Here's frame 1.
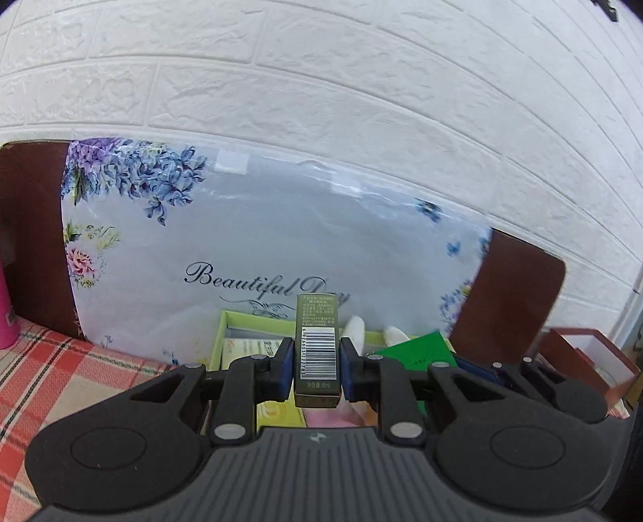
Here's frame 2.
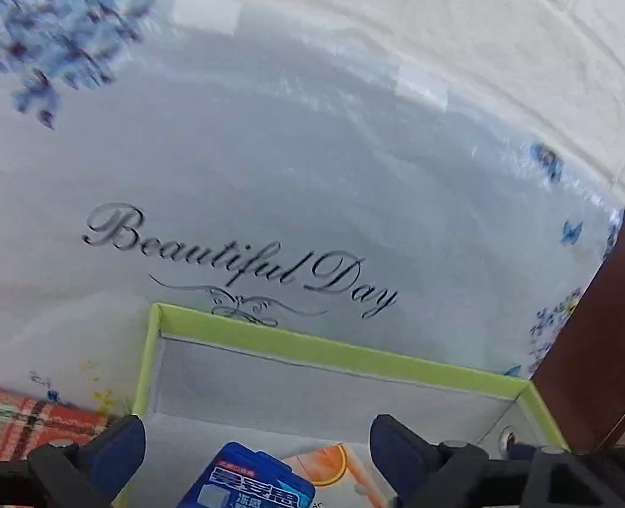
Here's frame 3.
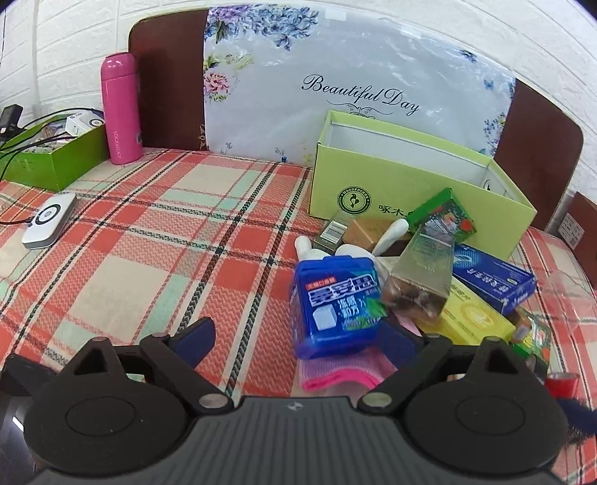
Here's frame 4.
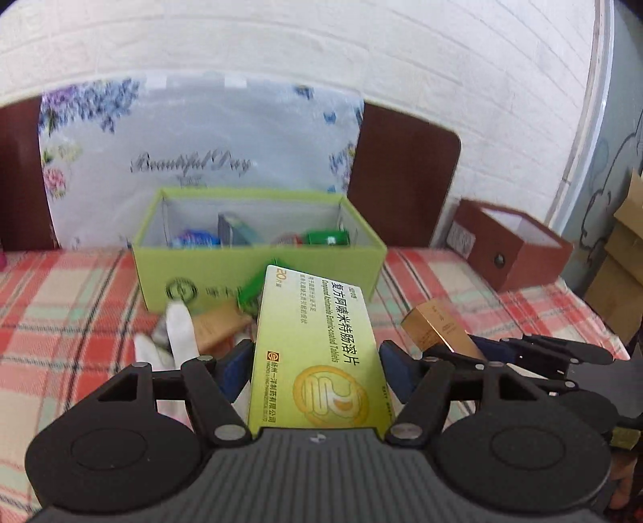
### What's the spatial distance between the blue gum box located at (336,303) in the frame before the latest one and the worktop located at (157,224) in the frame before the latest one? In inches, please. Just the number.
8.6

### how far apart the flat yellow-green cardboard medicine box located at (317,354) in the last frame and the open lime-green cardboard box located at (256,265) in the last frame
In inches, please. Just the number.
7.3

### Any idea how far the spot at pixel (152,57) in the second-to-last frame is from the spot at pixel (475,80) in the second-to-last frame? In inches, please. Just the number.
20.2

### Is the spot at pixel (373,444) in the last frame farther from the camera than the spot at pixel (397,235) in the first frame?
no

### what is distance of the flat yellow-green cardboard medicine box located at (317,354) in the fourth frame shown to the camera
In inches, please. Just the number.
5.0

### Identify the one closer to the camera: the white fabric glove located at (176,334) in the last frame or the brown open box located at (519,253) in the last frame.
white fabric glove

